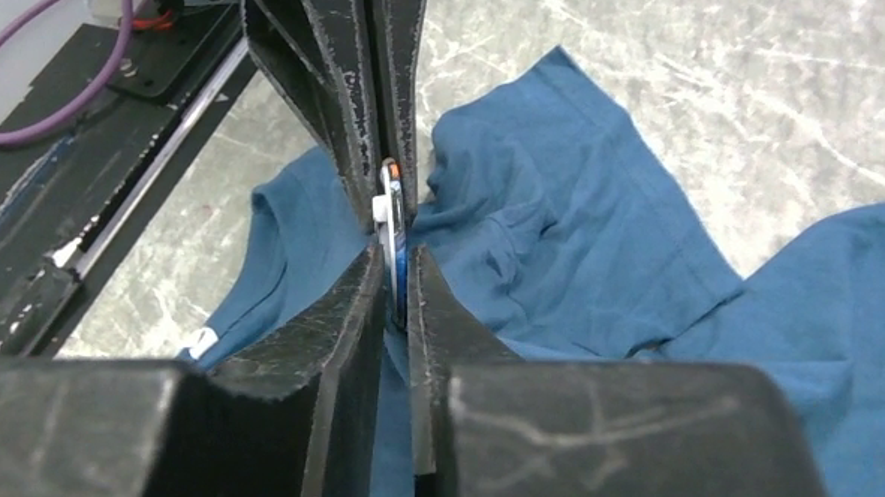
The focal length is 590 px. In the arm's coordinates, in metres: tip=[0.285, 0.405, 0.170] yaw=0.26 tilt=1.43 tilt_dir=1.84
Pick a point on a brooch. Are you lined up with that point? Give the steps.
Brooch: at (393, 217)
Spot straight below the gripper: (396, 261)
Error right in the image ≈ -0.001 m
Error up in the image ≈ 0.012 m
Image right, in the arm's axes = (cos(yaw), sin(yaw)) = (cos(0.26), sin(0.26)) = (0.966, 0.257)
Image up, in the arm's axes = (-sin(yaw), cos(yaw)) = (-0.257, 0.966)
Move = error right × image right + error up × image up = -0.001 × (0.966, 0.257) + 0.012 × (-0.257, 0.966) = (-0.004, 0.011) m
Target = tip + move = (0.285, 0.405) + (-0.004, 0.011) = (0.281, 0.416) m
Distance to move = √((-0.004)² + 0.011²) = 0.012 m
Lined up (within 0.02 m)? 0.012 < 0.02, so yes
